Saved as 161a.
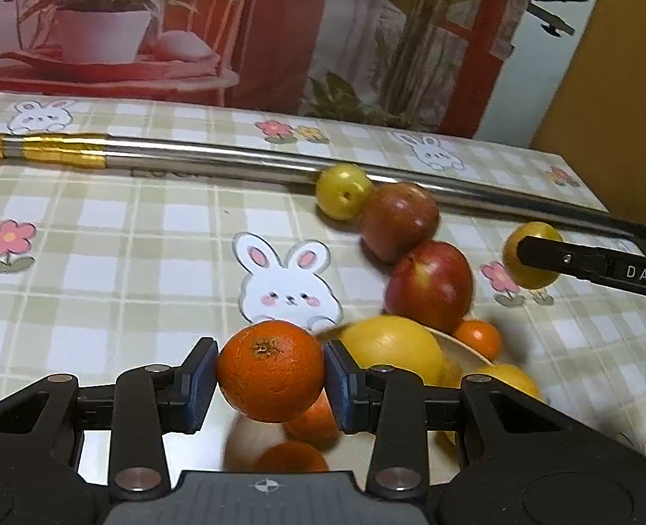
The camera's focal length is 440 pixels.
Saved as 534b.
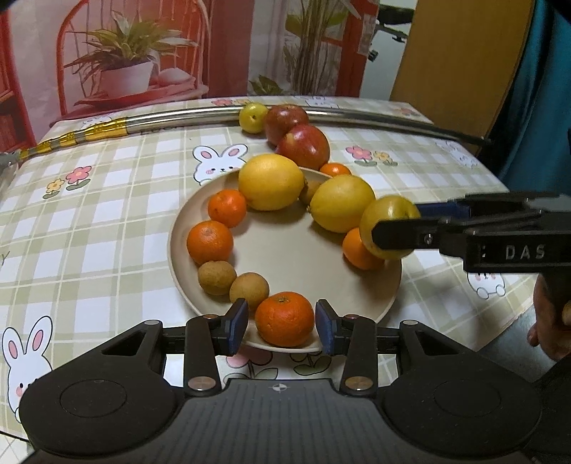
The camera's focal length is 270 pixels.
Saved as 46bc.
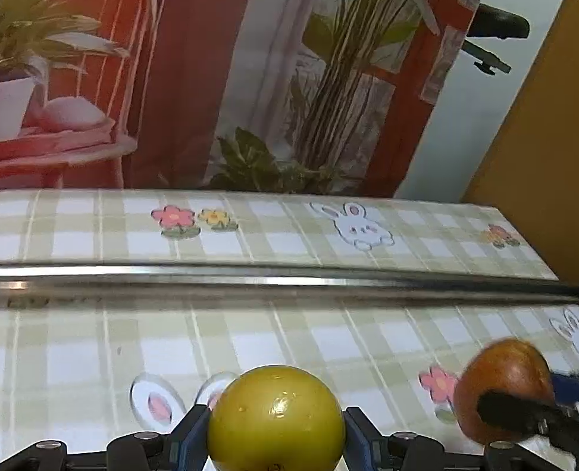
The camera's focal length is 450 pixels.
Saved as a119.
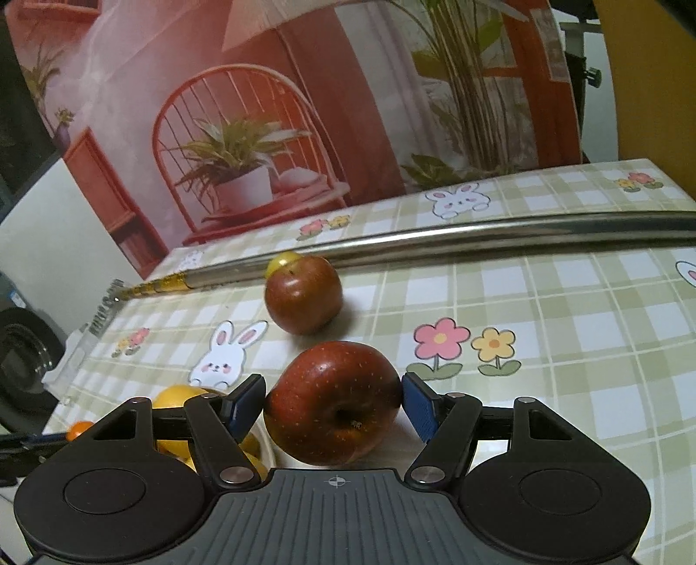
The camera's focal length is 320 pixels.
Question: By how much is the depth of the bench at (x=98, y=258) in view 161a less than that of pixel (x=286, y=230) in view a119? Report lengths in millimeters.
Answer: 201 millimetres

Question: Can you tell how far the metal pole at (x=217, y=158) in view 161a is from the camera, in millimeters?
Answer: roughly 364 millimetres

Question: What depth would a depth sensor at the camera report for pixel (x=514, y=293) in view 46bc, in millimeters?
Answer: roughly 460 millimetres

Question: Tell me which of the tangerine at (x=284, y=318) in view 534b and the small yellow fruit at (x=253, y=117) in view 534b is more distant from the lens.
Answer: the small yellow fruit

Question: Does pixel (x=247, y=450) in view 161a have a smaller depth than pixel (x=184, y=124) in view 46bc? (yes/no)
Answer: yes

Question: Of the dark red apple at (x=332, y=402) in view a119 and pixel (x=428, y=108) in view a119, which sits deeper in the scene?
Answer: pixel (x=428, y=108) in view a119

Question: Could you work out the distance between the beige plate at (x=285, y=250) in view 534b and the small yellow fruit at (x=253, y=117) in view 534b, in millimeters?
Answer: roughly 223 millimetres

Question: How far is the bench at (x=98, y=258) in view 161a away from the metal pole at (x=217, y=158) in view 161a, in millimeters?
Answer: roughly 137 millimetres

